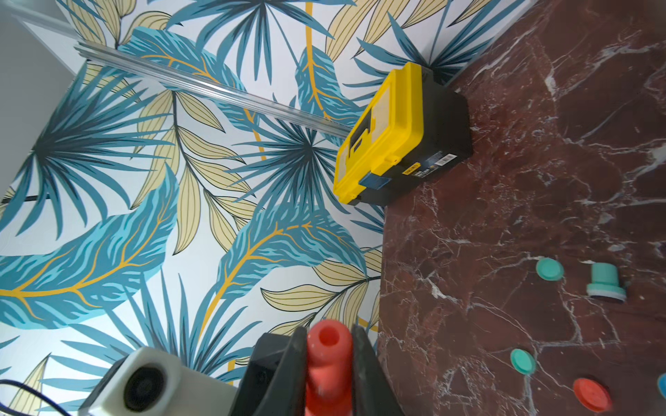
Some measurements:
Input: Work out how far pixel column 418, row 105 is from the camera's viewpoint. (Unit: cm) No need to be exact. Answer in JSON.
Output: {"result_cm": 42}
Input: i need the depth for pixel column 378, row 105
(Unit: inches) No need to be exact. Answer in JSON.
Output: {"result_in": 20}
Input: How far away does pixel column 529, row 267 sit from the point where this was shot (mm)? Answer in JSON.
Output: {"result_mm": 329}
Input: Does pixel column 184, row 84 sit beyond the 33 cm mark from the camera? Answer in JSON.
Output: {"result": true}
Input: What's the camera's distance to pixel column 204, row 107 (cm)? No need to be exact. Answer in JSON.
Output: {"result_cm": 72}
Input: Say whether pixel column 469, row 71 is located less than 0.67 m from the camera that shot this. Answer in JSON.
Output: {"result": true}
